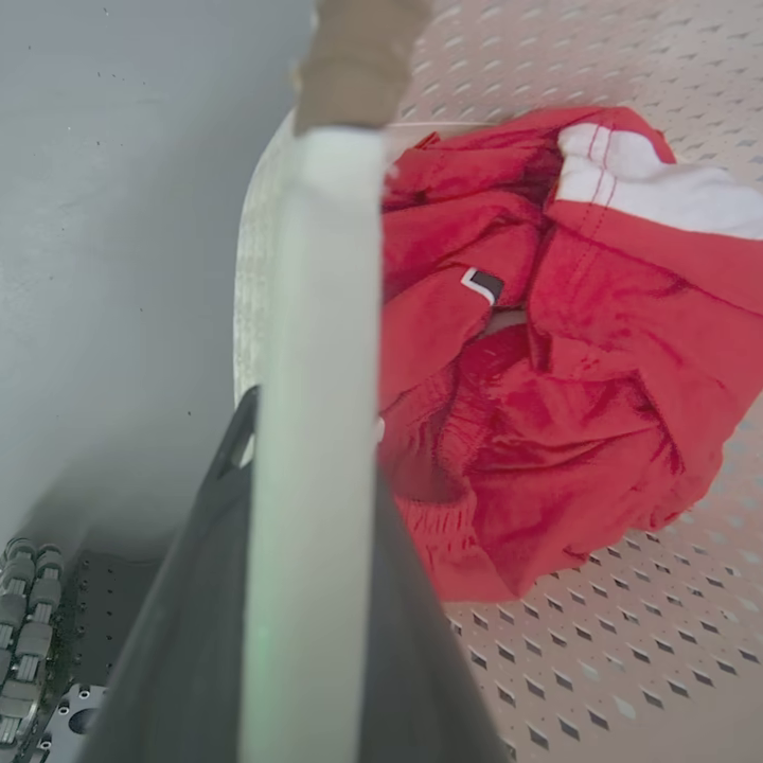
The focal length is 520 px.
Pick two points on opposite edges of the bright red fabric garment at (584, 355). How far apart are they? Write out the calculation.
Actual size ≈ 18.3 cm
Endpoints: (520, 115), (632, 530)
Size in pixels = √((632 - 520)² + (530 - 115)²) = 430 px
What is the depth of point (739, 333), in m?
0.20
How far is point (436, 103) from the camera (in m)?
0.21
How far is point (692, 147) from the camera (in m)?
0.23
